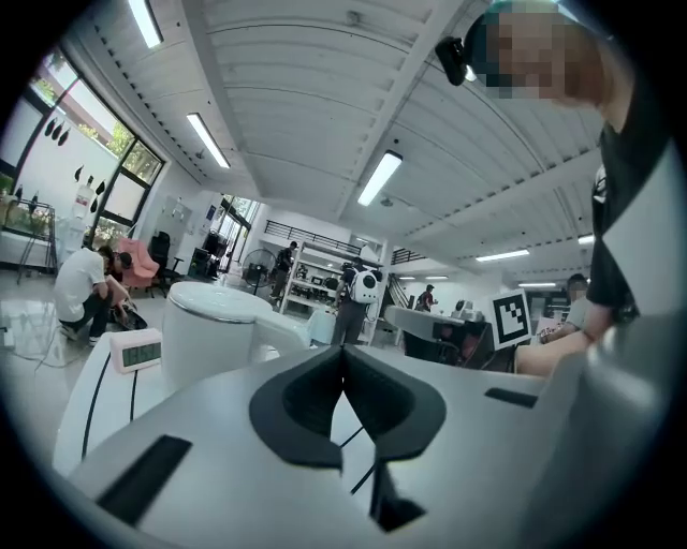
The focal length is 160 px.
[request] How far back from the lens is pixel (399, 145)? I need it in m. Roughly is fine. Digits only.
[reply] 1.6
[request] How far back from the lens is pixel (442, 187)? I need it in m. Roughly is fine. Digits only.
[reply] 2.0
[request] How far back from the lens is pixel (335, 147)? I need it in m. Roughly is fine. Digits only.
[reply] 1.9
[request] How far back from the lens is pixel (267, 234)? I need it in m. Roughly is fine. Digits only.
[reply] 4.9
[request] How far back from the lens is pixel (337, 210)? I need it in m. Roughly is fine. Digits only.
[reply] 3.5
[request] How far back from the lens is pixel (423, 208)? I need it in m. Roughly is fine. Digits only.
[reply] 2.7
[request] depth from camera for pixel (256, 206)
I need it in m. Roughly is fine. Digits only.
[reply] 4.9
